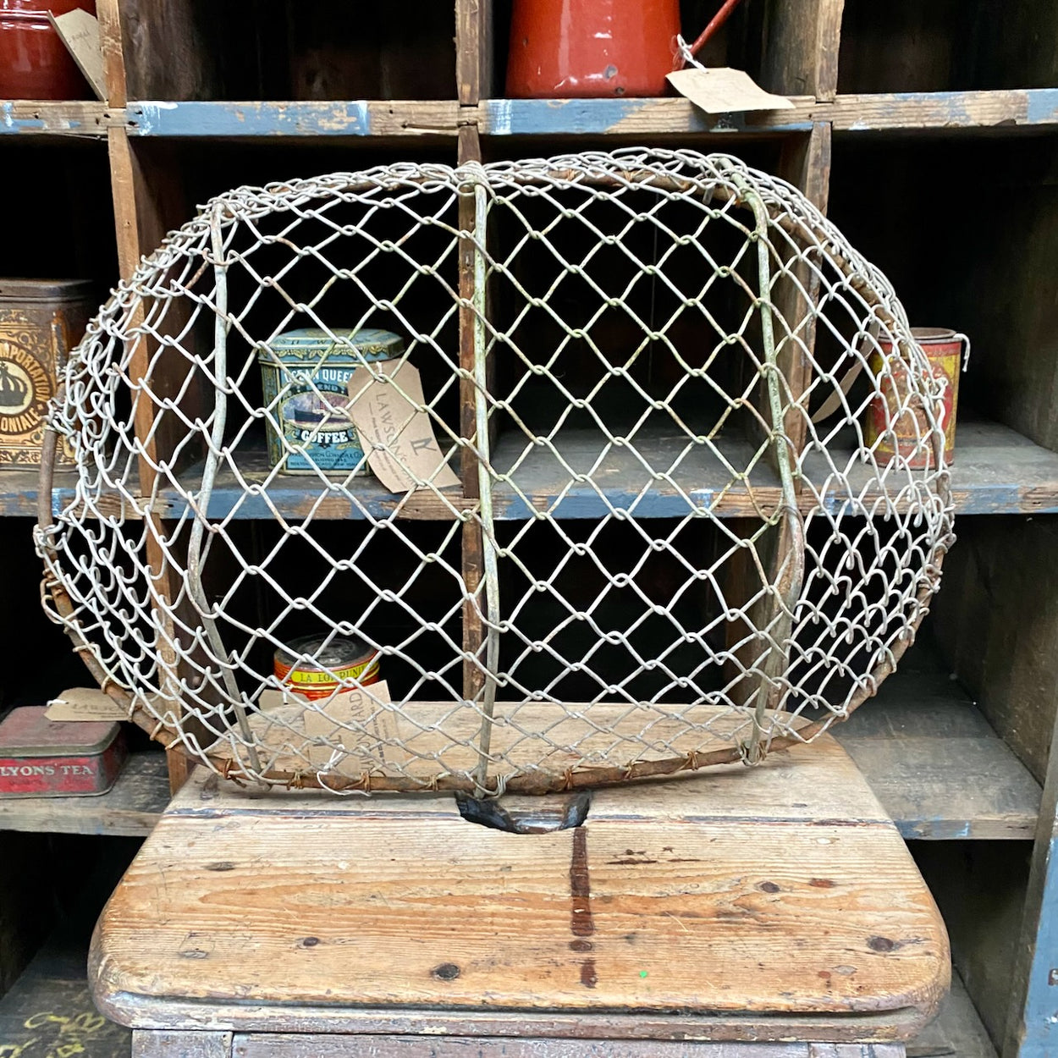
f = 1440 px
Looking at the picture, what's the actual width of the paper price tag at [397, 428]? roughly 56 mm
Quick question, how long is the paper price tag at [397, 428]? roughly 100 mm
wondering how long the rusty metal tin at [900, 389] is roughly 116 mm
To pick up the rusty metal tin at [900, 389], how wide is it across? roughly 77 mm
